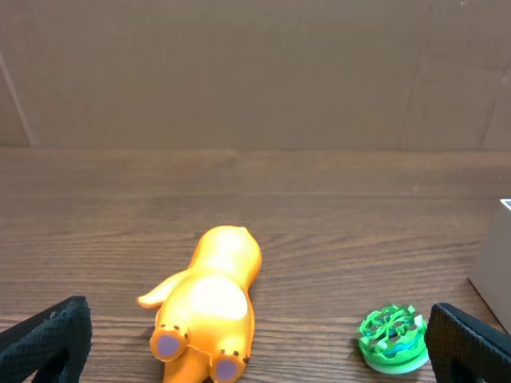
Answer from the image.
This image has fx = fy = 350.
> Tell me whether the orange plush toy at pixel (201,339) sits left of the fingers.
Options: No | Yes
Yes
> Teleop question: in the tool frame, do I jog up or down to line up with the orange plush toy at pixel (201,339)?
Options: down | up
down
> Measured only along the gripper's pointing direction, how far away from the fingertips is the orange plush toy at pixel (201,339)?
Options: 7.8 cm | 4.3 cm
7.8 cm
